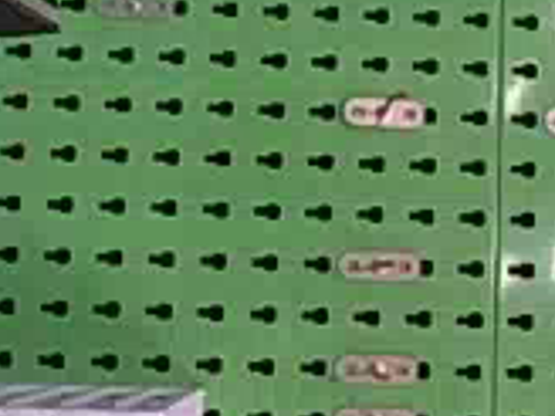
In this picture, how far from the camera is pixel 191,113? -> 74.3 cm.
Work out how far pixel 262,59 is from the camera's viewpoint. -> 74.3 cm.
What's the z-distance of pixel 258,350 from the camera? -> 70.7 cm.
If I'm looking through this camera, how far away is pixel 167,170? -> 73.7 cm.
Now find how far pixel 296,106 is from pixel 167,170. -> 14.0 cm.
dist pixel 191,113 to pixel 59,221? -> 16.5 cm.
